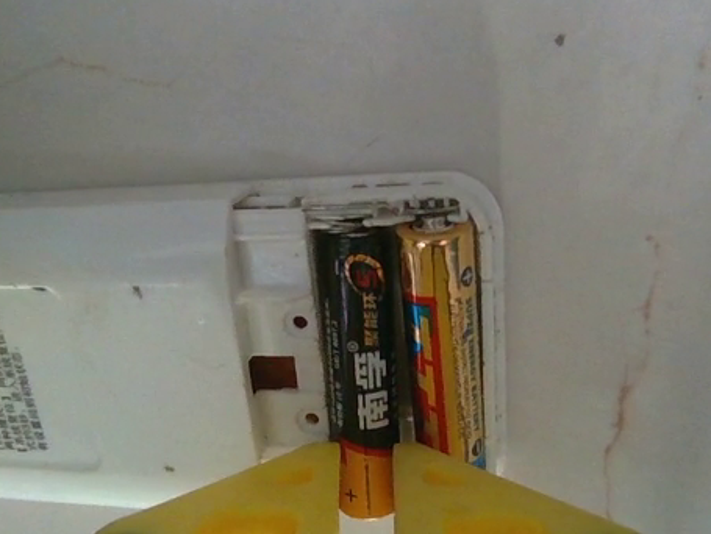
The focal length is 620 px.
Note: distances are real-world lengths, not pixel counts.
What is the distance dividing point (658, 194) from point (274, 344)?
0.188 feet

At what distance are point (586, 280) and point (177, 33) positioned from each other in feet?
0.231

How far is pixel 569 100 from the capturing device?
8.2 centimetres

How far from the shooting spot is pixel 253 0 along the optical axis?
0.284 feet

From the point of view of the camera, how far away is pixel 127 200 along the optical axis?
0.090 metres

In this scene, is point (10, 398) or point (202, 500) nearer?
point (202, 500)

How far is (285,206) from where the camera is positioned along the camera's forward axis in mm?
86

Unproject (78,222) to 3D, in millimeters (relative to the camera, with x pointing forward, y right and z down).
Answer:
(87, -39, -6)

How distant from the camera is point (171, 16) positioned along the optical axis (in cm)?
8.9

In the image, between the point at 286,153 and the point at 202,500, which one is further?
the point at 286,153

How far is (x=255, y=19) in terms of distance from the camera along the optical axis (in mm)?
87

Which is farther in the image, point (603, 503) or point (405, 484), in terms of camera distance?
point (603, 503)

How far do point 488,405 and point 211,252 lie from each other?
0.047 m

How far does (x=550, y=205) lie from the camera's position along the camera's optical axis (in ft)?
0.286

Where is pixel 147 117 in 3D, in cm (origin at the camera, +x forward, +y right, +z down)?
(9.5, -3.2, -2.3)

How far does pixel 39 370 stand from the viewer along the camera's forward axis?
0.304 feet

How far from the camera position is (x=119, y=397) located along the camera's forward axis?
0.301ft

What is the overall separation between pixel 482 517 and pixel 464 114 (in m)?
0.052

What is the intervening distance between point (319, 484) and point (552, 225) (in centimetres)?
4.8

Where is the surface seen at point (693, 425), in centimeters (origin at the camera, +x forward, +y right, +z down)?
(9.3, 5.2, 2.4)

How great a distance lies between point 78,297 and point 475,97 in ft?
0.206
